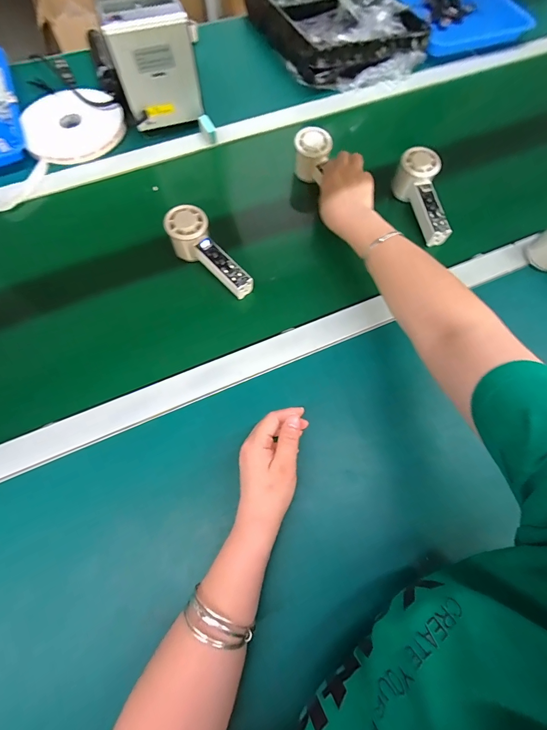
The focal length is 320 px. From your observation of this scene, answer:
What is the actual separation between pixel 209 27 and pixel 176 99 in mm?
425

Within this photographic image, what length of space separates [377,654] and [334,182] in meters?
0.523

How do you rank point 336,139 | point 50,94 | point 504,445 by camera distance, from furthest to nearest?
point 336,139
point 50,94
point 504,445

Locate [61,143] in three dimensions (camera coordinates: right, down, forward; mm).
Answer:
(-381, -397, 579)

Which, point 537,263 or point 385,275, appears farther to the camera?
point 537,263

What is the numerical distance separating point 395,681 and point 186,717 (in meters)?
0.174

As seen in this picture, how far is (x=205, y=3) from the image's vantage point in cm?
183.0

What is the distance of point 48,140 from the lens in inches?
22.80

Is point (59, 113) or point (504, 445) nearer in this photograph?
point (504, 445)

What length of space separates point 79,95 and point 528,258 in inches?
33.20

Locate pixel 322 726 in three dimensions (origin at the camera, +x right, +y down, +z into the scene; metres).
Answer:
(0.033, 0.244, 0.217)

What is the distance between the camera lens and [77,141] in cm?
57.9

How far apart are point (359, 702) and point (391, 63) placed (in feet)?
3.144

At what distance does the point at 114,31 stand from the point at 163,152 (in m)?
0.164

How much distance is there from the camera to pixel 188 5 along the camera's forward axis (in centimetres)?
180.9

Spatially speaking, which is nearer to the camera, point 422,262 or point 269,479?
point 269,479

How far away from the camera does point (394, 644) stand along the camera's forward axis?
23.7 cm

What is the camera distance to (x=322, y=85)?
645mm

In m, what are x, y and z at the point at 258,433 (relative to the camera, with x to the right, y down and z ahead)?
(-0.016, 0.070, 0.331)

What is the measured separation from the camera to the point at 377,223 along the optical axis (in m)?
0.425

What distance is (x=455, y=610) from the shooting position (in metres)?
0.225

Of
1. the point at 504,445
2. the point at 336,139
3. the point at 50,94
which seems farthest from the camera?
the point at 336,139

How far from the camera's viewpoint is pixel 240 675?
29.1 cm
